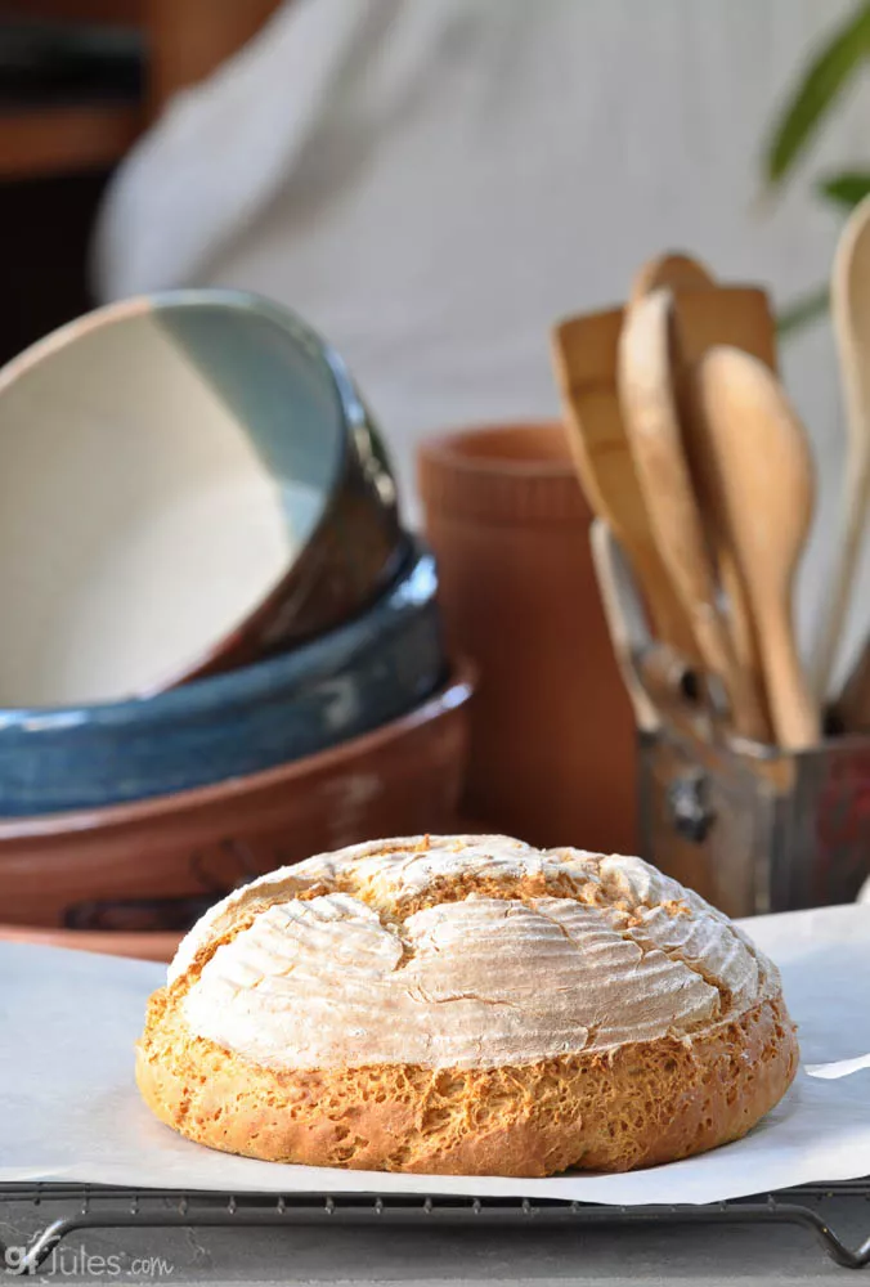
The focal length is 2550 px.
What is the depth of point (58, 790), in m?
0.982
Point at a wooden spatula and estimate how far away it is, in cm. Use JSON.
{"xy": [686, 346], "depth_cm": 106.4}
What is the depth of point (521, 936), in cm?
78.0
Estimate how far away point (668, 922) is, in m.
0.805
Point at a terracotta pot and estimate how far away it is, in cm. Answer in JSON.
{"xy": [532, 636], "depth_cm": 114.8}
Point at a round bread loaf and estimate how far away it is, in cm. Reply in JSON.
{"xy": [466, 1016], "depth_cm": 76.9}
